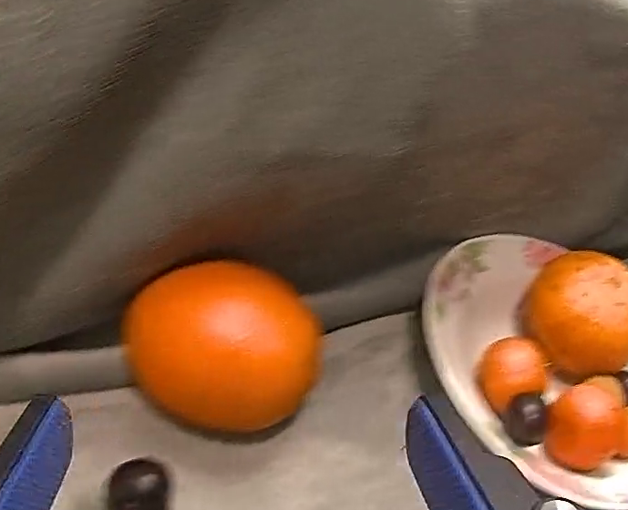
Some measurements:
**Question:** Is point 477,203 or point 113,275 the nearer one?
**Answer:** Point 113,275.

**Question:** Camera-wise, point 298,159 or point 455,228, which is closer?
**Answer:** Point 298,159.

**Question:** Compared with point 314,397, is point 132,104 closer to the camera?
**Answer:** Yes.

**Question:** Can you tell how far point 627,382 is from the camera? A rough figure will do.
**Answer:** 0.27 metres.

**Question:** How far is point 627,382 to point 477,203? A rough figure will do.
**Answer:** 0.13 metres.

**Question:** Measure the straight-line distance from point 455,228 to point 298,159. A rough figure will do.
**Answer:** 0.13 metres.

